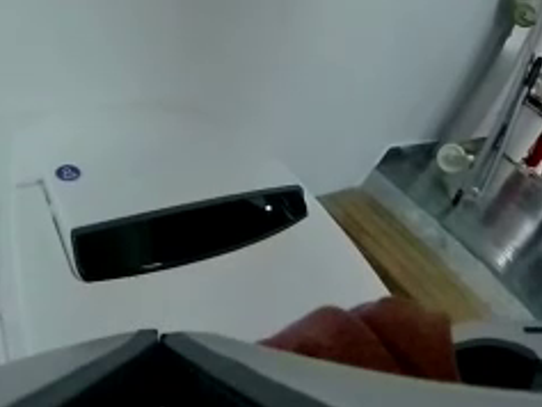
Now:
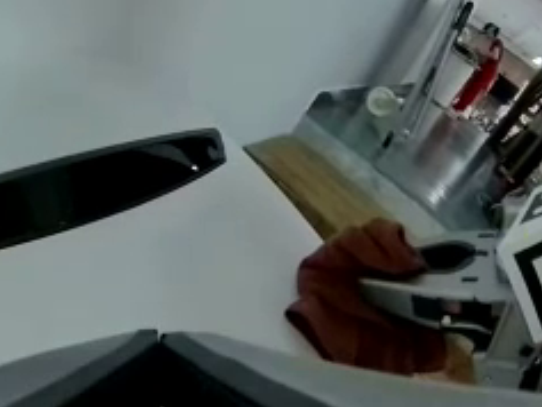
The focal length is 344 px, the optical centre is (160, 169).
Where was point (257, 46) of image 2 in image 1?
[333, 104]
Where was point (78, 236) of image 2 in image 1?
[190, 272]
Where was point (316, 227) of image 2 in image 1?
[384, 281]
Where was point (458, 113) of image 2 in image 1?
[530, 169]
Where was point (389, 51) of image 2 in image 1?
[461, 105]
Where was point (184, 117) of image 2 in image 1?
[273, 174]
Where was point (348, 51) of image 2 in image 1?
[420, 105]
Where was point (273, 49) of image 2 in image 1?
[348, 106]
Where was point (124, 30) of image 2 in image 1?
[218, 89]
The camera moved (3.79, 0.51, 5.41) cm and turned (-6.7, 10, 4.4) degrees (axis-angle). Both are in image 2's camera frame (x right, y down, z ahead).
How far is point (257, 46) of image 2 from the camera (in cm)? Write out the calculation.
Match in image 1: (333, 104)
Lens distortion: too large to triangulate
Estimated depth ~ 73.9 cm
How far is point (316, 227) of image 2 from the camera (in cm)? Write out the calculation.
Match in image 1: (384, 281)
Lens distortion: too large to triangulate
Estimated depth ~ 97.0 cm
